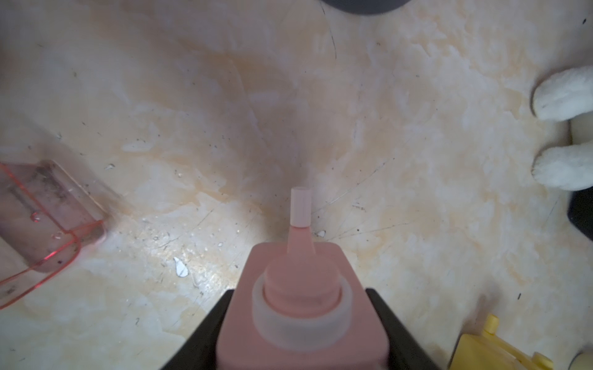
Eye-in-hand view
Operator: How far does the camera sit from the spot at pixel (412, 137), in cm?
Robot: 21.4 centimetres
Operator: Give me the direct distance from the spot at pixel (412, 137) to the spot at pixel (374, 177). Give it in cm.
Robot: 5.8 centimetres
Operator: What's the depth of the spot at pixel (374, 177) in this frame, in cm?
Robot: 20.6 centimetres
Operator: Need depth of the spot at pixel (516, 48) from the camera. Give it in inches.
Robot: 9.6 inches
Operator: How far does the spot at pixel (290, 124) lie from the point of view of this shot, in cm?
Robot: 17.6 centimetres
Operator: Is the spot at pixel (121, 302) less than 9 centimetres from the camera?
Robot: nope
